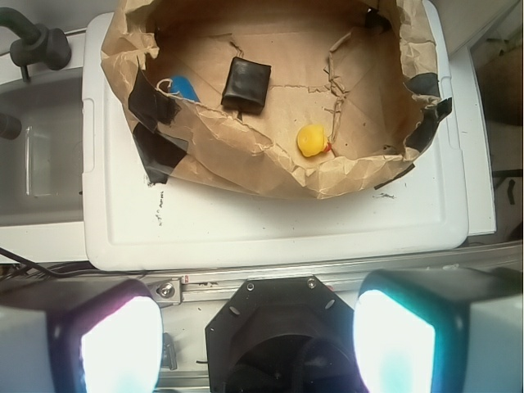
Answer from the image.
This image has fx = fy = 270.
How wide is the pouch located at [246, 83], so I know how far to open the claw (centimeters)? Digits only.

4.4

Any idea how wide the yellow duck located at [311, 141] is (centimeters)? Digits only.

3.1

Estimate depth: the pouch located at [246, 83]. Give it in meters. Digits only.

0.280

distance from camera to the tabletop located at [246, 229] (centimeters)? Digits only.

30.1

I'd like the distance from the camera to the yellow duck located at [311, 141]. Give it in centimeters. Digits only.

28.4

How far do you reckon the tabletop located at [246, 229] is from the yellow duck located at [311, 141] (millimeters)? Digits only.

119

